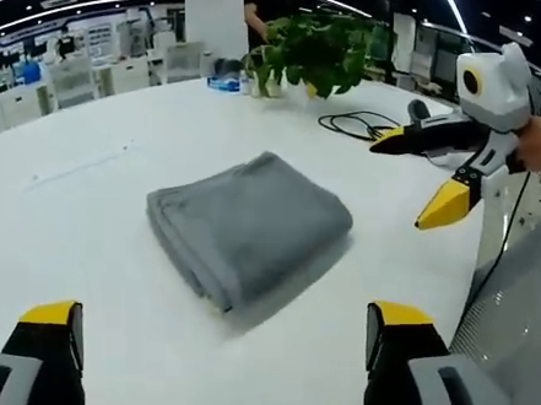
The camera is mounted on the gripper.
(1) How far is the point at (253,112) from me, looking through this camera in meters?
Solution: 0.687 metres
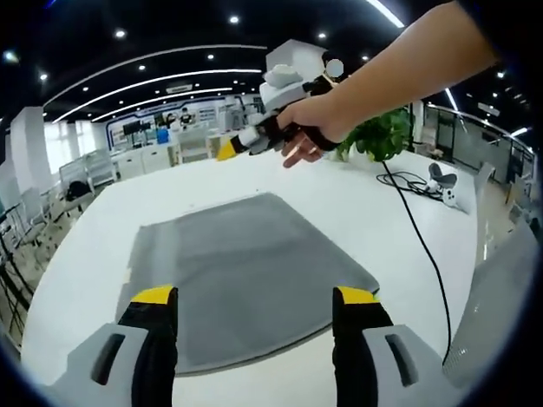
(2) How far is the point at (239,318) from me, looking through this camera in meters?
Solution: 0.192 metres
